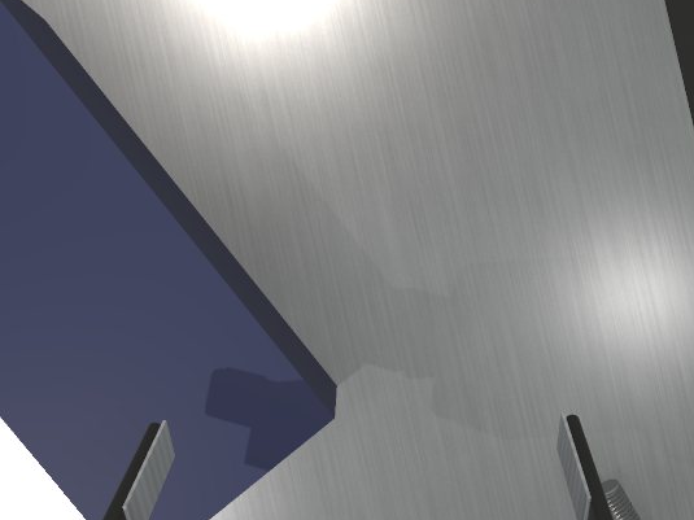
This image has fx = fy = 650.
Input: For the next grasp on the block at x=129, y=309, shift left or shift right?
Output: Left
Input: For the next grasp on the surface at x=690, y=149, shift left or shift right?
Output: Right
Input: For the next grasp on the surface at x=94, y=48, shift left or shift right?
Output: Left
Input: For the next grasp on the surface at x=319, y=49, shift left or shift right?
Output: Left
Input: how far forward along the tool axis is the block at x=129, y=309 relative to the finger tips
(in mm)
Output: 25mm
